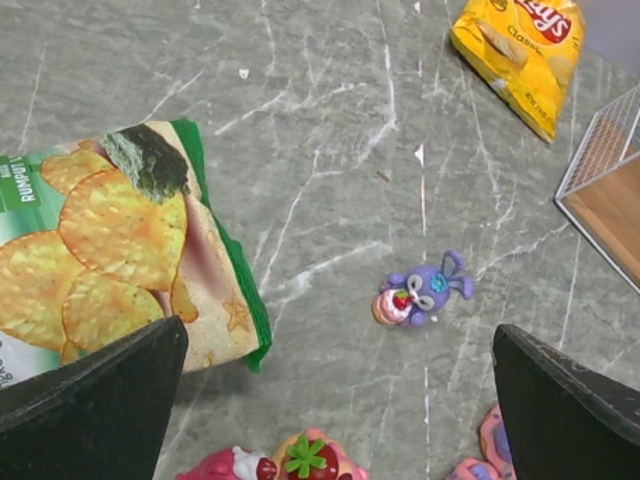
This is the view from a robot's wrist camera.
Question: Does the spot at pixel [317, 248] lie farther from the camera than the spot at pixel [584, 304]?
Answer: No.

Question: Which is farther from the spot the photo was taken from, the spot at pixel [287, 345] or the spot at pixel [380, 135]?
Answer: The spot at pixel [380, 135] is the farther one.

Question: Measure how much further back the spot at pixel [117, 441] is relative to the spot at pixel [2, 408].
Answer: It's 2.3 centimetres deeper.

